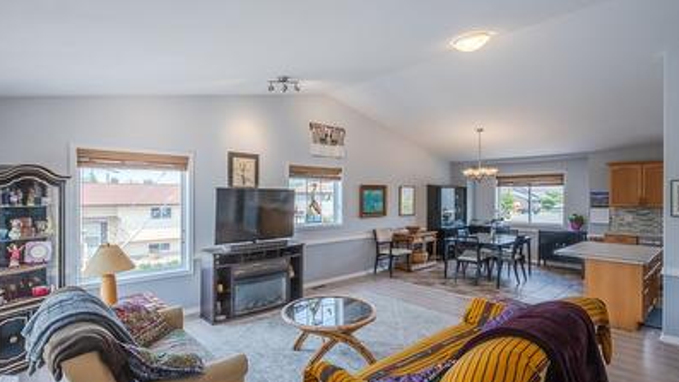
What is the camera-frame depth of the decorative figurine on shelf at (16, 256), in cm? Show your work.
Edges: (16, 243), (16, 267)
Real size across the line of sight: about 21.0 cm
Size in the image = 267 - 243 = 24 px
Focal length: about 380 px
Depth = focal length * real size / size in the image = 380 * 21.0 / 24 = 332.5 cm
